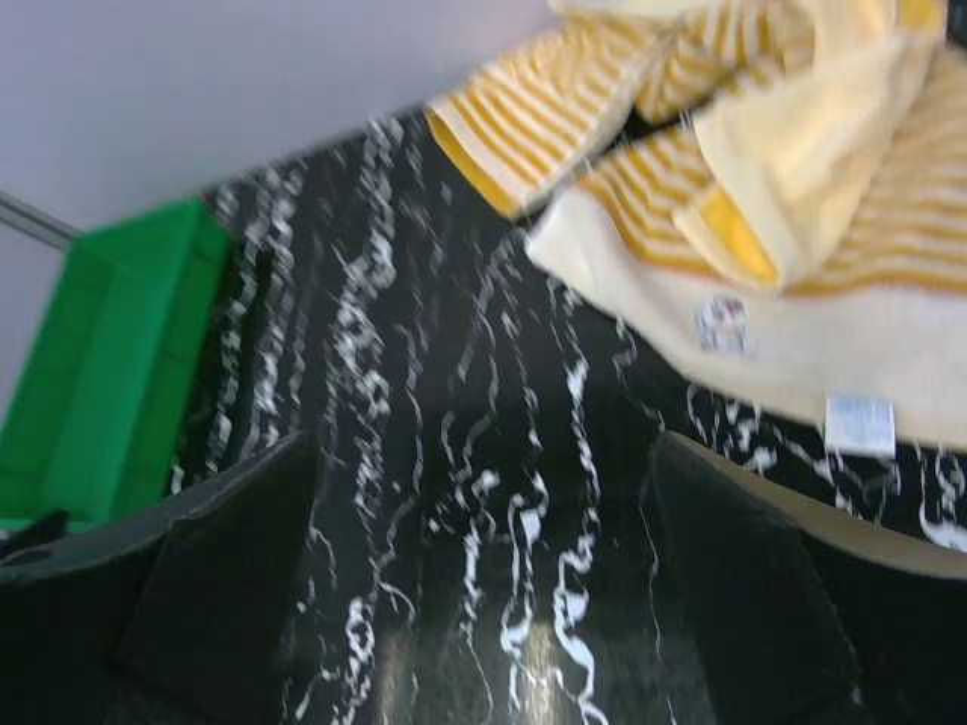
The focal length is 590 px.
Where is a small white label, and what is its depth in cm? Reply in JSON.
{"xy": [861, 429], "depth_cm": 34.0}
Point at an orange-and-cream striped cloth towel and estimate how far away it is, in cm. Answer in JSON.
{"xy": [813, 188], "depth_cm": 38.1}
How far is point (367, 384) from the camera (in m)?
0.530
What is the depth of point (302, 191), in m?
0.675
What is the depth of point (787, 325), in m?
0.379
